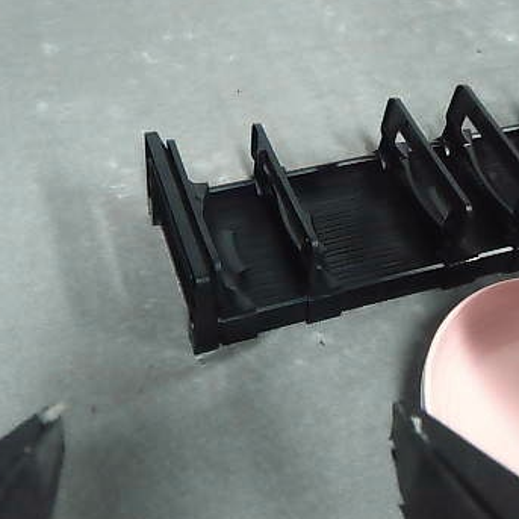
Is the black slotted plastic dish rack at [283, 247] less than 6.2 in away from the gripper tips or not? No
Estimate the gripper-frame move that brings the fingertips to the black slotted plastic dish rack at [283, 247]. Right by 1.4 in, down by 3.3 in and forward by 13.1 in
